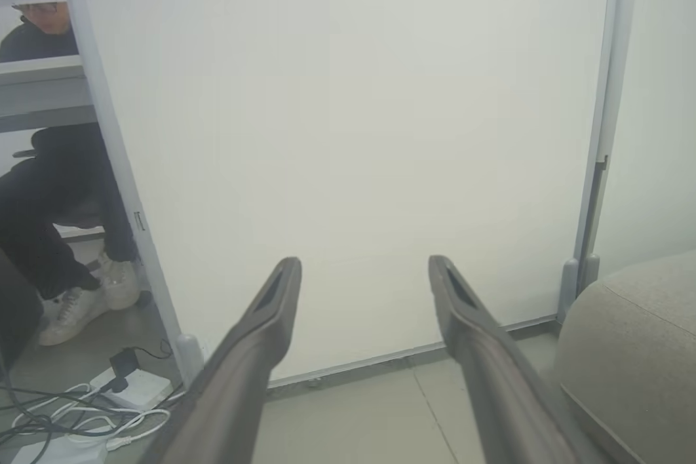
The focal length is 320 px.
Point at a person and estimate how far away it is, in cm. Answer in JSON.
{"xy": [50, 208], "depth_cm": 100.6}
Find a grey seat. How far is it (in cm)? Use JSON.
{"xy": [672, 333], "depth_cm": 42.3}
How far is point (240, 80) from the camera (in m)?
0.52
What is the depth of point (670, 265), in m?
0.54
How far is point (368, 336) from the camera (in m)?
0.77
